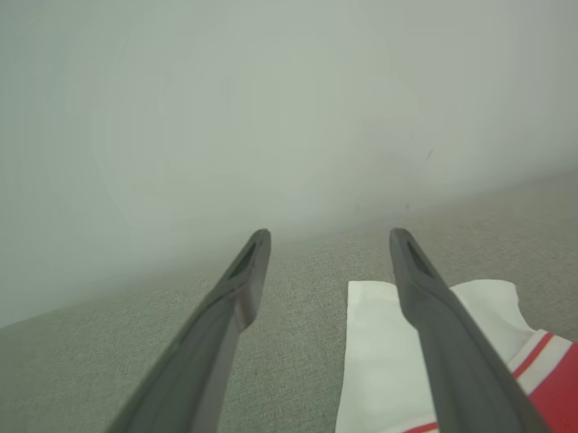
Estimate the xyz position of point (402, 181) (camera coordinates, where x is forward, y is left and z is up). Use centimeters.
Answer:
(46.4, -18.4, 5.8)

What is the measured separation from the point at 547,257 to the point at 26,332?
523mm

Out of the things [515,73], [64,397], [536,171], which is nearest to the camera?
[64,397]

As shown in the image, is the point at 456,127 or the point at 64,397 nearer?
the point at 64,397

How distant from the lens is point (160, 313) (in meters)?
0.288

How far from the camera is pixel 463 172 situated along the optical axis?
0.477m

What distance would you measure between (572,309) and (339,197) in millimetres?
311

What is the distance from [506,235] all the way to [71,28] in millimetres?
503

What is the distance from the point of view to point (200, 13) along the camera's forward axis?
1.053 ft

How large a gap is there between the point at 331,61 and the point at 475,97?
23.2 cm

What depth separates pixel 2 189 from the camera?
0.366 meters

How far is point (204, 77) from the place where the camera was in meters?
0.350

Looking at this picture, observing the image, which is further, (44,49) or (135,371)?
(44,49)

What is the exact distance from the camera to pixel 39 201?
381mm

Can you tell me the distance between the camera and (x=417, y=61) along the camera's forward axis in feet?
1.235

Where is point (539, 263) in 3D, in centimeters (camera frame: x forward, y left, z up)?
(26.1, -25.0, -4.6)

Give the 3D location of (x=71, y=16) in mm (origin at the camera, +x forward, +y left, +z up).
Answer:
(305, 209, 193)

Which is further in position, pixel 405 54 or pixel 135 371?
pixel 405 54

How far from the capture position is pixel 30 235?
39.8cm

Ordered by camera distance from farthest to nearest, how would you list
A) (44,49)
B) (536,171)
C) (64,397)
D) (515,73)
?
(536,171) → (515,73) → (44,49) → (64,397)

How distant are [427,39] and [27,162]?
49.7 centimetres

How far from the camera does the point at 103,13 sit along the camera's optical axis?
1.013 ft

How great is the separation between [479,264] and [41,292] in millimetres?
563
